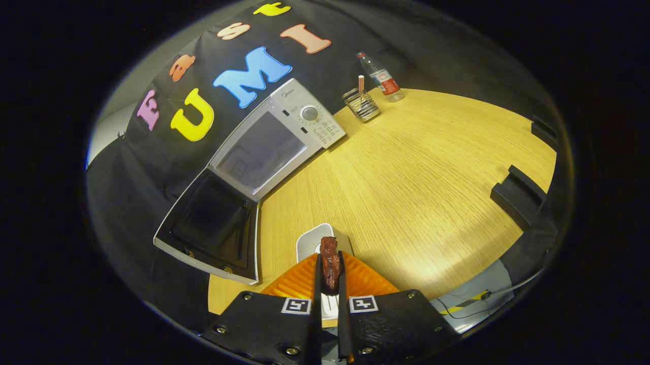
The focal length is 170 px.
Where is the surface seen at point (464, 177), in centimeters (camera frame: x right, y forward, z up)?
(19.2, 17.9, 2.0)

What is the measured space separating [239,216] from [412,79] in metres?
0.988

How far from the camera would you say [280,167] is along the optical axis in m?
0.484

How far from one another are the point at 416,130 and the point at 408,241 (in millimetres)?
266

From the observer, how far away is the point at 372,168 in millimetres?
315

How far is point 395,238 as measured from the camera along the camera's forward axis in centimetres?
20.0

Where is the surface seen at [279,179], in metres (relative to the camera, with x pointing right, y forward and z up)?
(-0.154, 0.489, 0.033)

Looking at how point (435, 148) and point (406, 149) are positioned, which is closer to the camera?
point (435, 148)

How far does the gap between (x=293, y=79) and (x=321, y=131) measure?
17.5 cm

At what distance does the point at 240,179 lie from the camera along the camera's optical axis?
477mm

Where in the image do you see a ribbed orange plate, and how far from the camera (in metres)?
(299, 281), 0.092 metres

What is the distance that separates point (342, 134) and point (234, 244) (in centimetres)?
41.5

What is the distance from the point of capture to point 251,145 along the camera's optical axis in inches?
16.42

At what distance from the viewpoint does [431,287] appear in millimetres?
127

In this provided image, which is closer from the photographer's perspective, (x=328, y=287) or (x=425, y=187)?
(x=328, y=287)

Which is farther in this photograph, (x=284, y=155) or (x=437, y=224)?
(x=284, y=155)

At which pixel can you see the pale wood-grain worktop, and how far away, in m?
(417,192), 0.222 m

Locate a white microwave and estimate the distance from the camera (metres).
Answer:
(284, 137), 0.428 metres

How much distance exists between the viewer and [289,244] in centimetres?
32.5

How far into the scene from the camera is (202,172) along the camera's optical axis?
0.368 meters
